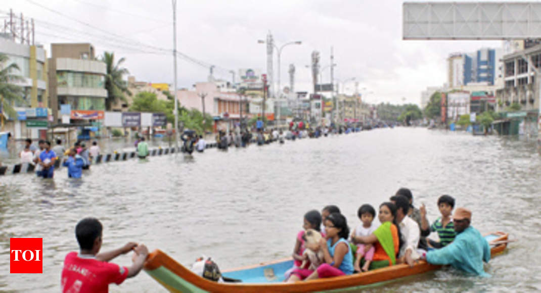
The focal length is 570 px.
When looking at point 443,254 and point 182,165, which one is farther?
point 182,165

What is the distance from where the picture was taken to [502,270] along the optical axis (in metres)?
8.38

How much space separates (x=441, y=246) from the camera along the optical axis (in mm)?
8078

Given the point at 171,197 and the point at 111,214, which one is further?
the point at 171,197

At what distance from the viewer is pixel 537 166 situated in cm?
2339

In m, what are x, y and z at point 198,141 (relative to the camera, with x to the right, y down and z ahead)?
(-4.62, -0.31, 36.66)

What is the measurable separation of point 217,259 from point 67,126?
3091 centimetres

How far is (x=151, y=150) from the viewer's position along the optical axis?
36.2m

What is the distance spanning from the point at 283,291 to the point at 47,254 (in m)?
4.67

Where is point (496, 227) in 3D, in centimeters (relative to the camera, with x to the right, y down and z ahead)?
(445, 159, 1120)

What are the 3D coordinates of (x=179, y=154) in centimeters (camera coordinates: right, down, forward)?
(-565, 49, 3534)

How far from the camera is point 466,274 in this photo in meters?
7.92

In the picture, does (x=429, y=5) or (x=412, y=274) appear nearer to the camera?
(x=412, y=274)

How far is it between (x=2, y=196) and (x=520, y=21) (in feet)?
84.4

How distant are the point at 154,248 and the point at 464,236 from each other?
5053mm

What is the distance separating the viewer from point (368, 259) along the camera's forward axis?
7199 millimetres

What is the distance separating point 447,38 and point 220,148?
17652mm

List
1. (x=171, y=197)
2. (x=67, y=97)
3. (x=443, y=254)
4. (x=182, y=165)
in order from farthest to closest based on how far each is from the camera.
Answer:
(x=67, y=97) > (x=182, y=165) > (x=171, y=197) > (x=443, y=254)

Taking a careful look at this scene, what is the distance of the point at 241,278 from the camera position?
6.92 metres

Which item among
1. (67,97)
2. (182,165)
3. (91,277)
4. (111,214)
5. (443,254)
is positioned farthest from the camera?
(67,97)

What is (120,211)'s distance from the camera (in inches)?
516

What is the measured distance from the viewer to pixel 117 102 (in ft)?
240

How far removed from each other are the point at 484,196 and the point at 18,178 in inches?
609
